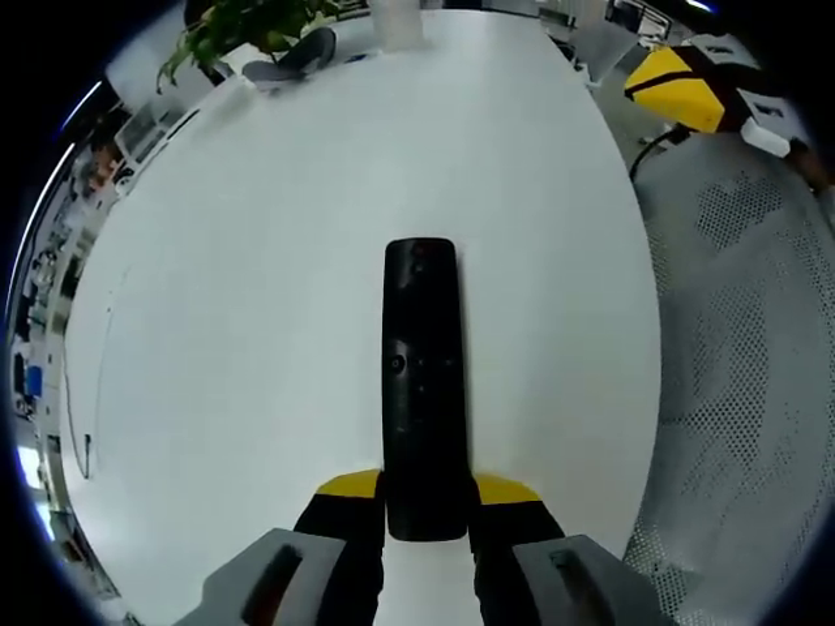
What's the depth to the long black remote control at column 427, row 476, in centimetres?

Somewhere near 10.5 cm.

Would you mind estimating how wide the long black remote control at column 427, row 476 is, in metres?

About 0.035 m across.

